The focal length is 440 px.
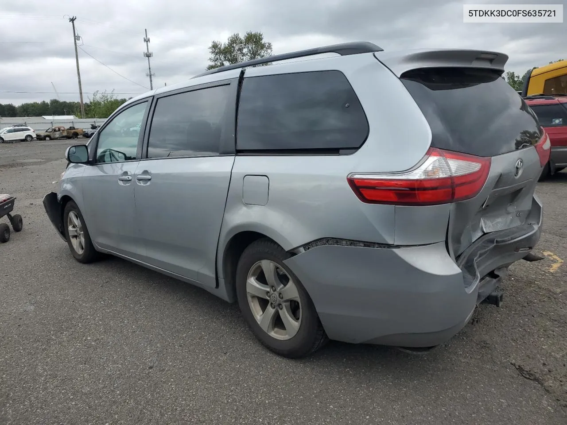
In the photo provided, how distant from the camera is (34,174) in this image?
13883mm

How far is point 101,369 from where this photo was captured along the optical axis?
109 inches

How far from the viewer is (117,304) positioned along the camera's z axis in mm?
3768

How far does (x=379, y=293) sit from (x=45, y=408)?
1.94 m

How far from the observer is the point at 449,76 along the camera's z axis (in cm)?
246

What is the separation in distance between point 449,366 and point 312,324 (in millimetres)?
886

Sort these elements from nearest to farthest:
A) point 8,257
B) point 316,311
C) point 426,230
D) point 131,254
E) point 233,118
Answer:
point 426,230
point 316,311
point 233,118
point 131,254
point 8,257

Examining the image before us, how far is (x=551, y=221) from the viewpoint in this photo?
5887 millimetres

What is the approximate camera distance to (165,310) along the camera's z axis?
3.61m

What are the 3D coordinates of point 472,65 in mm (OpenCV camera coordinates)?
(1104, -861, 2553)

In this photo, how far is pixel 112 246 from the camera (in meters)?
4.23

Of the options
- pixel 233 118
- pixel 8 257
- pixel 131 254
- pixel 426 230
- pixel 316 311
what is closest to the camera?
pixel 426 230

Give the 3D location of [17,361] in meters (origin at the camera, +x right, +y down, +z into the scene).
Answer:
(-1.77, 0.99, 2.90)

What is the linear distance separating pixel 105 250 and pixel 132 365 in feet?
6.26

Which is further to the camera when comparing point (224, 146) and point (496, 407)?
point (224, 146)

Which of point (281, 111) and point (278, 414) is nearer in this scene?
point (278, 414)

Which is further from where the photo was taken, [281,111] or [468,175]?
[281,111]

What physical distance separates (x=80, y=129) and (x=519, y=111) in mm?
55963

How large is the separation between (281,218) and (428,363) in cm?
129

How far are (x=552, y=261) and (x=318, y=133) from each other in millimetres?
3159

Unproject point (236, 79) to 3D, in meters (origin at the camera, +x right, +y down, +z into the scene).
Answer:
(-0.33, -0.94, 3.09)

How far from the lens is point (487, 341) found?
2.87 metres

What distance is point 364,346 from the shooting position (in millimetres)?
2906
